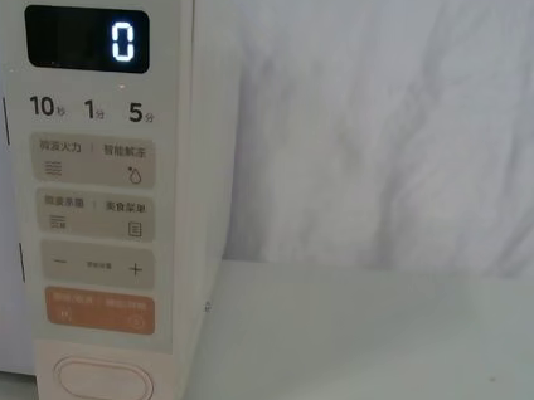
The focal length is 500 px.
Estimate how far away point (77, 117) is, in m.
0.219
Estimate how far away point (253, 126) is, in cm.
55.4
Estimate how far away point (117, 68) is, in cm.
20.8
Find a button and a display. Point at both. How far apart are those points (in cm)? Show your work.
Button: at (102, 383), depth ≈ 28.0 cm
Display: at (88, 39), depth ≈ 20.5 cm
Gap across the image ≈ 16.1 cm
Depth gap = 28.0 - 20.5 = 7.5 cm
Total distance = √(gap across the image² + depth gap²) = √(16.1² + 7.5²) = 17.8 cm
